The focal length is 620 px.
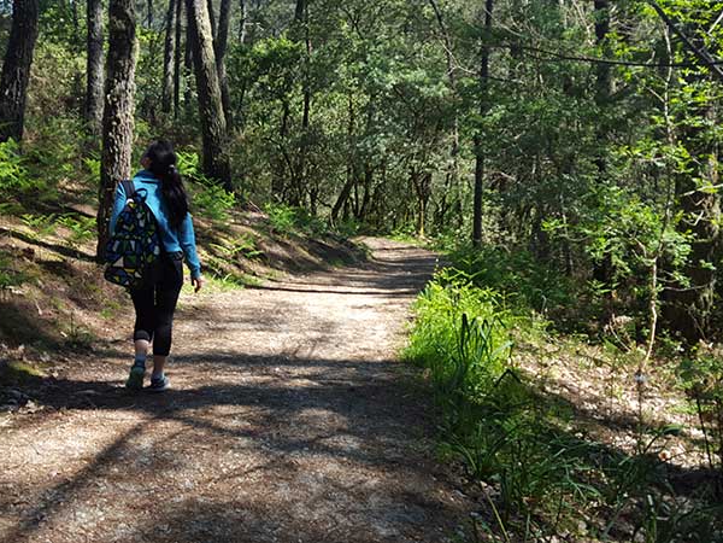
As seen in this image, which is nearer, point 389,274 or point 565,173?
point 565,173

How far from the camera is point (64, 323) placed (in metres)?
6.11

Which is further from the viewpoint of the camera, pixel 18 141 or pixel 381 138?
pixel 381 138

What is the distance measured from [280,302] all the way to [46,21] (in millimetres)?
24040

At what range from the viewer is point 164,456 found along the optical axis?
145 inches

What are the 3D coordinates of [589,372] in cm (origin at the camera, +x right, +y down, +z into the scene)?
(312, 138, 866)

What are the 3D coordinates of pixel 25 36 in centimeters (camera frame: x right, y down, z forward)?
(-571, -399, 1028)

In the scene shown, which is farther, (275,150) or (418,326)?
(275,150)

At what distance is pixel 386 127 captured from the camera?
25.0m

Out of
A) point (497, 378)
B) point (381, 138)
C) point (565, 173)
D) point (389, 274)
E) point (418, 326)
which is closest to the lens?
point (497, 378)

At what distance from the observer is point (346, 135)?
3031 cm

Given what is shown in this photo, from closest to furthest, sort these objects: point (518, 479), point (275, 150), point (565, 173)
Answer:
point (518, 479)
point (565, 173)
point (275, 150)

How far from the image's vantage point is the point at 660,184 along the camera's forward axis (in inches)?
635

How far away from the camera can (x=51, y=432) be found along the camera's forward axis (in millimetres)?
3911

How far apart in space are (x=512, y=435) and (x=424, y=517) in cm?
109

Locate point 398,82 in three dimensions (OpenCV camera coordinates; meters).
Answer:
(1.15, -5.96, 19.66)

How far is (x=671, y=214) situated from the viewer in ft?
32.2

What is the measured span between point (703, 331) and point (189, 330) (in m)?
8.17

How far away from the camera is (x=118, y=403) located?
4607 mm

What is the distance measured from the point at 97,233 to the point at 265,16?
1138 inches

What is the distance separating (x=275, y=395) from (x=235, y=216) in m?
9.48

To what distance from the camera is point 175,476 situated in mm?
3472

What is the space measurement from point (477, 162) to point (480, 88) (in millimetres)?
5226
